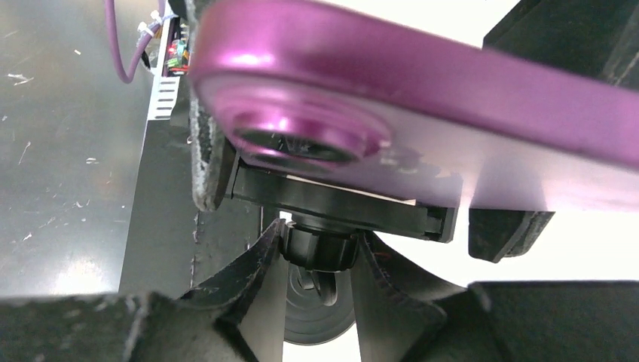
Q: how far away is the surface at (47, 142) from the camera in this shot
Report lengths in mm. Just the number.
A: 340
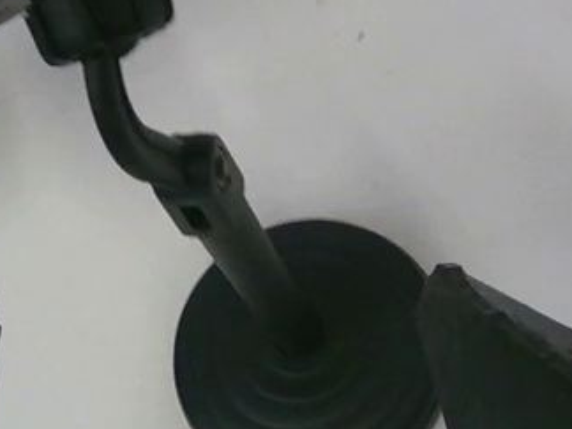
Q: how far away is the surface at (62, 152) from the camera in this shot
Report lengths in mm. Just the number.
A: 399
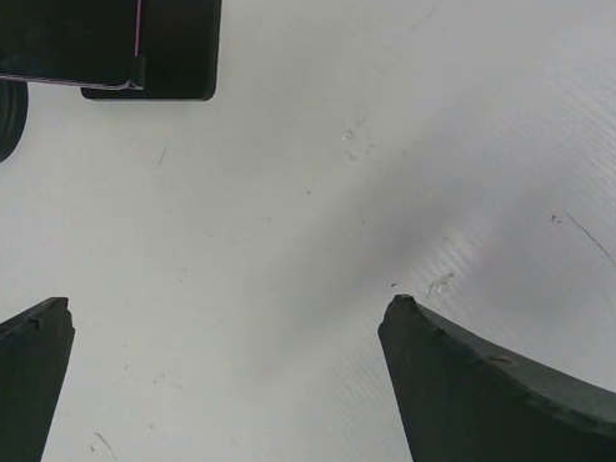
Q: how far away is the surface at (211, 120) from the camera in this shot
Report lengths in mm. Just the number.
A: 338
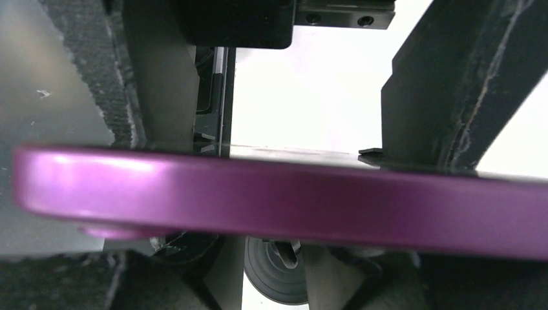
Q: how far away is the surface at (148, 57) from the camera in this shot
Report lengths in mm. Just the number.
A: 72
